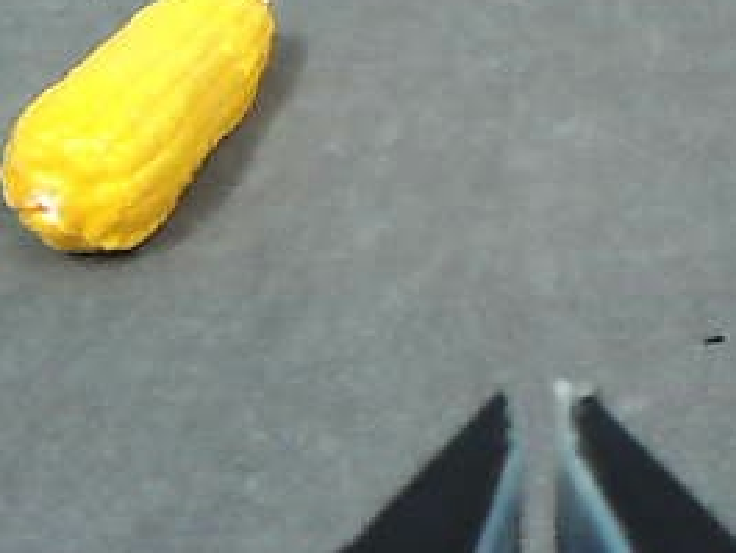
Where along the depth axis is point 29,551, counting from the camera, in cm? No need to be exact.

29

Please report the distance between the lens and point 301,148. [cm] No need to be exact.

40

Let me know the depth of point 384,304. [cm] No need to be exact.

33

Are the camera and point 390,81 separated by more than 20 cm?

Yes

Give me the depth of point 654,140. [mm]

375

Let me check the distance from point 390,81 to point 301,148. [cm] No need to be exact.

5

